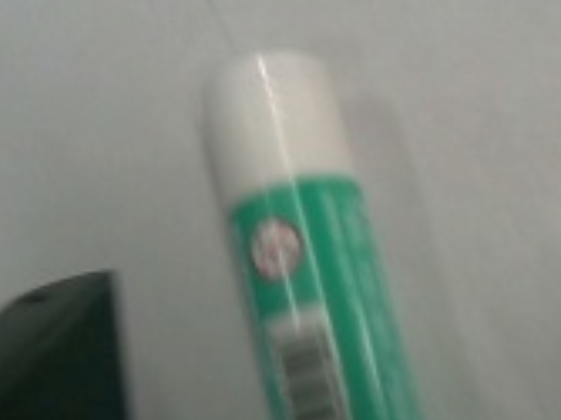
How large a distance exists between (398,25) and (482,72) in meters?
0.021

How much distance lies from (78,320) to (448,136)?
3.62 inches

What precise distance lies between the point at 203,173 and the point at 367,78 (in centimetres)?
4.0

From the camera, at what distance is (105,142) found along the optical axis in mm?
166

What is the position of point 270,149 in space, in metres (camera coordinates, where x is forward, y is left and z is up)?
(0.133, 0.001, 0.011)

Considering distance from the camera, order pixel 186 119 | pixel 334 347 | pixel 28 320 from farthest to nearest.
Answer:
pixel 186 119 > pixel 334 347 > pixel 28 320

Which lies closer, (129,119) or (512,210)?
(512,210)

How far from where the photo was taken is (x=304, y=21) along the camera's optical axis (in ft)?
0.540

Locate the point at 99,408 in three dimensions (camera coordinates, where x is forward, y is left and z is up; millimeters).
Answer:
(84, 20, -22)

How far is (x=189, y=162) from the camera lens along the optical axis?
0.526ft

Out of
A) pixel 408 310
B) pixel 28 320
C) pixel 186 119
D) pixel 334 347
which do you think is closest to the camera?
pixel 28 320

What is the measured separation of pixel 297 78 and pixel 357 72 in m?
0.022

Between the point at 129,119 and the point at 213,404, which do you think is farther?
the point at 129,119

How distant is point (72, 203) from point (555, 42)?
0.108m

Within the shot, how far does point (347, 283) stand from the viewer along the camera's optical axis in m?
0.123

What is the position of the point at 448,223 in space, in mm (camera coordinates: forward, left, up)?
(144, -34, -3)

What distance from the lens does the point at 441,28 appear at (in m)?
0.157

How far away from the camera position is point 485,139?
0.147 metres

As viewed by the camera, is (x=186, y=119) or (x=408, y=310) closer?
(x=408, y=310)

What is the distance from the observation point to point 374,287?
0.125m

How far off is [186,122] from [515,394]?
0.089m

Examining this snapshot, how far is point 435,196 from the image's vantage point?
0.480 feet

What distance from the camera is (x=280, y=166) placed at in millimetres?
130
